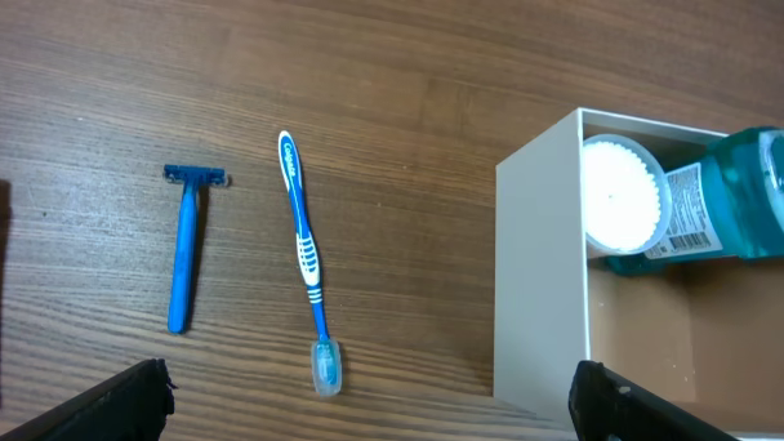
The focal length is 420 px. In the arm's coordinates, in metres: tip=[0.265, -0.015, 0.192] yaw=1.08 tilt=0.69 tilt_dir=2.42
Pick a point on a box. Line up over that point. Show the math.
Box: pixel (682, 328)
Where the gripper would land: (315, 342)
Offset right in the image ≈ 0.310 m
Offset up in the image ≈ 0.010 m
Image right, in the arm's axes = (cos(yaw), sin(yaw)) = (cos(1.08), sin(1.08)) = (0.471, 0.882)
Image up, in the arm's axes = (-sin(yaw), cos(yaw)) = (-0.882, 0.471)
Move = offset right · image right + offset up · image up = 0.310 · (0.471, 0.882) + 0.010 · (-0.882, 0.471) = (0.137, 0.278) m
Target = tip + move = (0.265, -0.015) + (0.137, 0.278) = (0.402, 0.263) m
Length of the move = √(0.137² + 0.278²) = 0.310 m
Lined up already (within 0.02 m)? 0.310 ≥ 0.02, so no
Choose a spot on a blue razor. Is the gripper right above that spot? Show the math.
Blue razor: pixel (195, 176)
Where the gripper would land: (315, 342)
Offset right in the image ≈ -0.086 m
Offset up in the image ≈ 0.110 m
Image right, in the arm's axes = (cos(yaw), sin(yaw)) = (cos(1.08), sin(1.08)) = (0.471, 0.882)
Image up, in the arm's axes = (-sin(yaw), cos(yaw)) = (-0.882, 0.471)
Move = offset right · image right + offset up · image up = -0.086 · (0.471, 0.882) + 0.110 · (-0.882, 0.471) = (-0.138, -0.024) m
Target = tip + move = (0.265, -0.015) + (-0.138, -0.024) = (0.127, -0.039) m
Length of the move = √((-0.138)² + (-0.024)²) = 0.140 m
Lined up (within 0.02 m)? 0.140 ≥ 0.02, so no
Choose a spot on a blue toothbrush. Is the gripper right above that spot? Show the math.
Blue toothbrush: pixel (326, 369)
Where the gripper would land: (315, 342)
Offset right in the image ≈ 0.007 m
Offset up in the image ≈ -0.017 m
Image right, in the arm's axes = (cos(yaw), sin(yaw)) = (cos(1.08), sin(1.08)) = (0.471, 0.882)
Image up, in the arm's axes = (-sin(yaw), cos(yaw)) = (-0.882, 0.471)
Move = offset right · image right + offset up · image up = 0.007 · (0.471, 0.882) + (-0.017) · (-0.882, 0.471) = (0.018, -0.002) m
Target = tip + move = (0.265, -0.015) + (0.018, -0.002) = (0.283, -0.017) m
Length of the move = √(0.018² + (-0.002)²) = 0.018 m
Lined up (within 0.02 m)? 0.018 < 0.02, so yes
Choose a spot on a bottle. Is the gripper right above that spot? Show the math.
Bottle: pixel (727, 187)
Where the gripper would land: (315, 342)
Offset right in the image ≈ 0.235 m
Offset up in the image ≈ 0.093 m
Image right, in the arm's axes = (cos(yaw), sin(yaw)) = (cos(1.08), sin(1.08)) = (0.471, 0.882)
Image up, in the arm's axes = (-sin(yaw), cos(yaw)) = (-0.882, 0.471)
Move = offset right · image right + offset up · image up = 0.235 · (0.471, 0.882) + 0.093 · (-0.882, 0.471) = (0.029, 0.251) m
Target = tip + move = (0.265, -0.015) + (0.029, 0.251) = (0.294, 0.236) m
Length of the move = √(0.029² + 0.251²) = 0.253 m
Lined up (within 0.02 m)? 0.253 ≥ 0.02, so no
